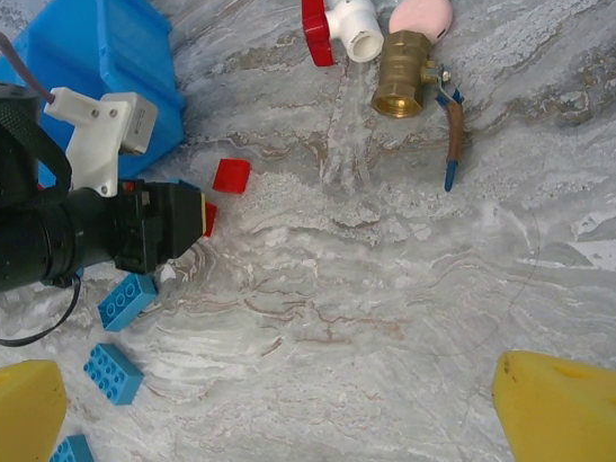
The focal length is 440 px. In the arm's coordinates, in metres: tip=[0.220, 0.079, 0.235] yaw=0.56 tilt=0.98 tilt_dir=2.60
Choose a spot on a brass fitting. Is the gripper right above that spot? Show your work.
Brass fitting: at (405, 68)
Where the gripper would land: (488, 381)
Gap right in the image ~ -0.009 m
Gap up in the image ~ 0.215 m
Image right, in the arm's axes = (cos(yaw), sin(yaw)) = (cos(0.56), sin(0.56)) = (0.847, 0.531)
Image up, in the arm's axes = (-sin(yaw), cos(yaw)) = (-0.531, 0.847)
Move = gap right * image right + gap up * image up = -0.009 * (0.847, 0.531) + 0.215 * (-0.531, 0.847) = (-0.122, 0.177) m
New position = tip + move = (0.220, 0.079) + (-0.122, 0.177) = (0.098, 0.256) m
Length of the move = sqrt((-0.122)**2 + 0.177**2) = 0.215 m
Lined up (within 0.02 m)? 0.215 >= 0.02, so no
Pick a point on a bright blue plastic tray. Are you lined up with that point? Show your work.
Bright blue plastic tray: at (113, 58)
Where the gripper would land: (488, 381)
Gap right in the image ~ -0.258 m
Gap up in the image ~ 0.296 m
Image right, in the arm's axes = (cos(yaw), sin(yaw)) = (cos(0.56), sin(0.56)) = (0.847, 0.531)
Image up, in the arm's axes = (-sin(yaw), cos(yaw)) = (-0.531, 0.847)
Move = gap right * image right + gap up * image up = -0.258 * (0.847, 0.531) + 0.296 * (-0.531, 0.847) = (-0.376, 0.114) m
New position = tip + move = (0.220, 0.079) + (-0.376, 0.114) = (-0.156, 0.193) m
Length of the move = sqrt((-0.376)**2 + 0.114**2) = 0.393 m
Lined up (within 0.02 m)? 0.393 >= 0.02, so no
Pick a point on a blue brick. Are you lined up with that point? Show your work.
Blue brick: at (116, 375)
Where the gripper would land: (488, 381)
Gap right in the image ~ -0.319 m
Gap up in the image ~ 0.012 m
Image right, in the arm's axes = (cos(yaw), sin(yaw)) = (cos(0.56), sin(0.56)) = (0.847, 0.531)
Image up, in the arm's axes = (-sin(yaw), cos(yaw)) = (-0.531, 0.847)
Move = gap right * image right + gap up * image up = -0.319 * (0.847, 0.531) + 0.012 * (-0.531, 0.847) = (-0.277, -0.159) m
New position = tip + move = (0.220, 0.079) + (-0.277, -0.159) = (-0.057, -0.080) m
Length of the move = sqrt((-0.277)**2 + (-0.159)**2) = 0.319 m
Lined up (within 0.02 m)? 0.319 >= 0.02, so no
